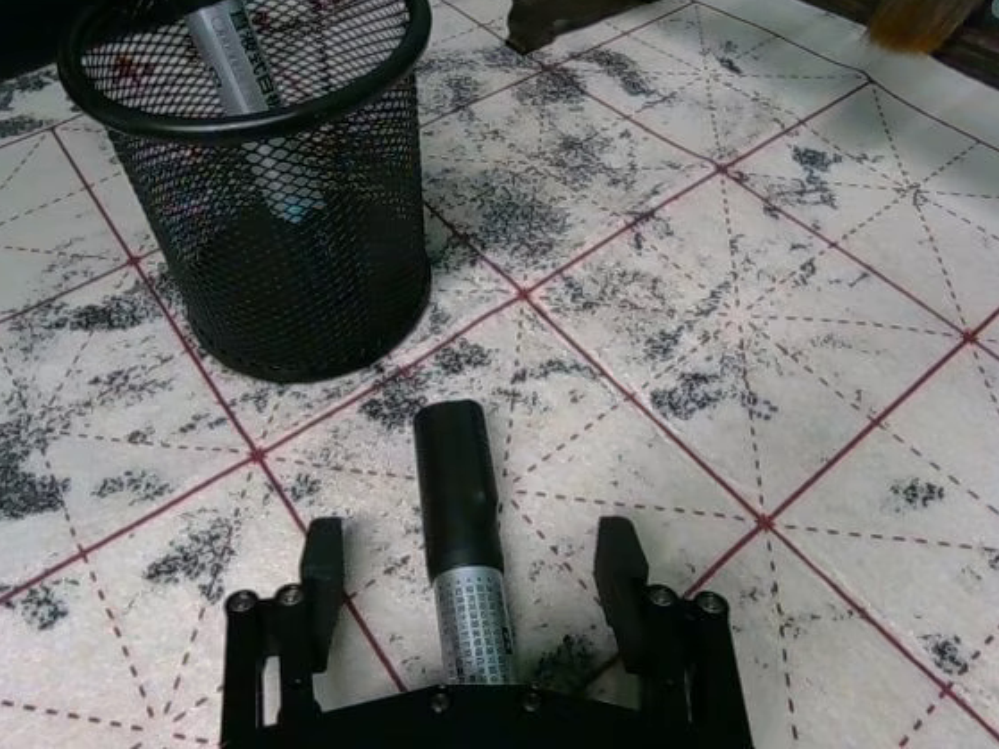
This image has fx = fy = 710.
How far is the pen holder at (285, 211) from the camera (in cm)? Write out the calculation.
Actual span ≈ 7.6 cm
Edges: (152, 225), (416, 86)
Apparent span = sqrt((416 - 152)^2 + (225 - 86)^2) = 298 px
Depth = focal length * actual span / apparent span = 710 * 7.6 / 298 = 18.1 cm
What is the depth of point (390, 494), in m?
0.196
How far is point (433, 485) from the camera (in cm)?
17.8
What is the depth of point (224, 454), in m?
0.204
